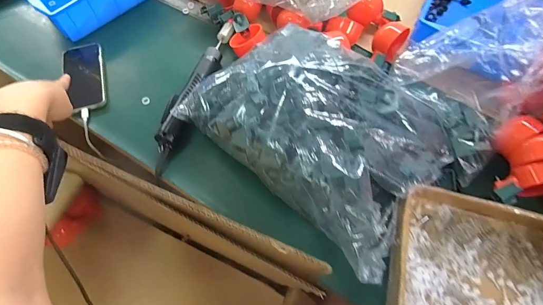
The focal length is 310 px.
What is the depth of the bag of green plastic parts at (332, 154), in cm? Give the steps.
Opposite edges: (182, 101), (383, 280)
True size ≈ 39.3 cm
Size in pixels = √((383 − 182)² + (280 − 101)²) = 269 px
Depth = focal length × true size / size in pixels = 310 × 39.3 / 269 = 45.3 cm
